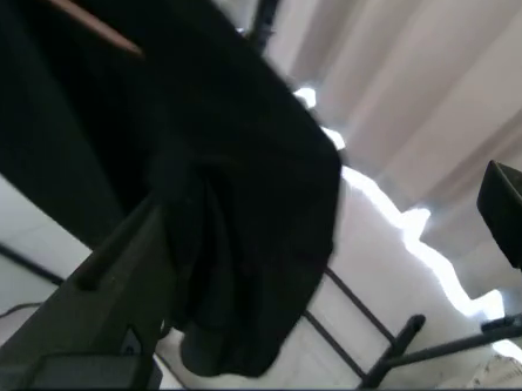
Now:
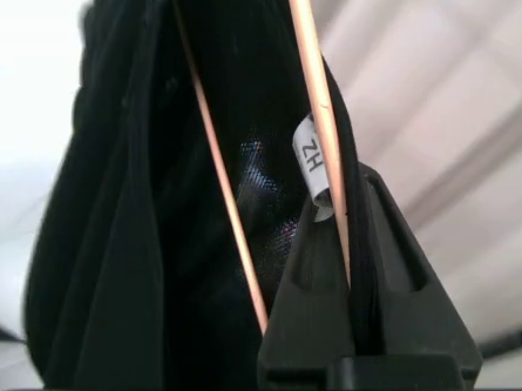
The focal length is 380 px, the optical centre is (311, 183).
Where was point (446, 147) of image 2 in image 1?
out of view
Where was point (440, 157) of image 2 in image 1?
[519, 95]
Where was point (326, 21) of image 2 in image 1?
out of view
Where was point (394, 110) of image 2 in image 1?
[463, 45]
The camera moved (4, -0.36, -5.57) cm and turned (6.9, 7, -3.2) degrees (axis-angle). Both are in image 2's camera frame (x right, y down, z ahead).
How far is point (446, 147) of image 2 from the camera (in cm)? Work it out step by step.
In image 1: out of view, so can't triangulate
Depth by eye ≈ 96.2 cm
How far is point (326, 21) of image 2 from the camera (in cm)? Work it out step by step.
In image 1: out of view, so can't triangulate
Depth by eye ≈ 104.5 cm
